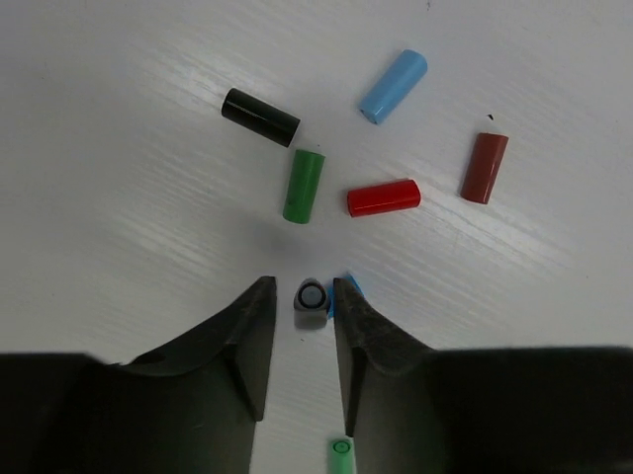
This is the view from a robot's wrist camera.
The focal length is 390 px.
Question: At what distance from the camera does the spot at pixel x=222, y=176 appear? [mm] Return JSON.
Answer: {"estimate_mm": 165}

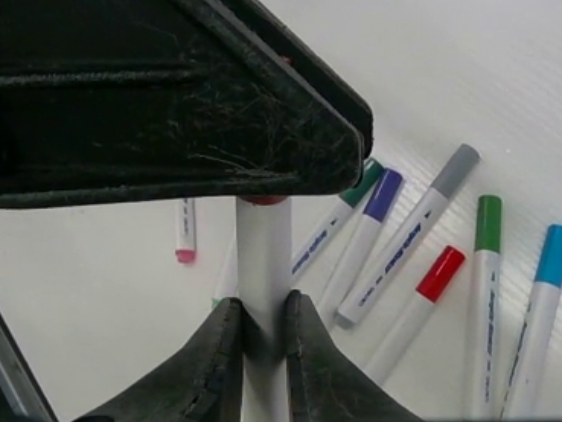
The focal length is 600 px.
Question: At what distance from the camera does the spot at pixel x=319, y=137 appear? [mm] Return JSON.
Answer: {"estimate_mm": 115}

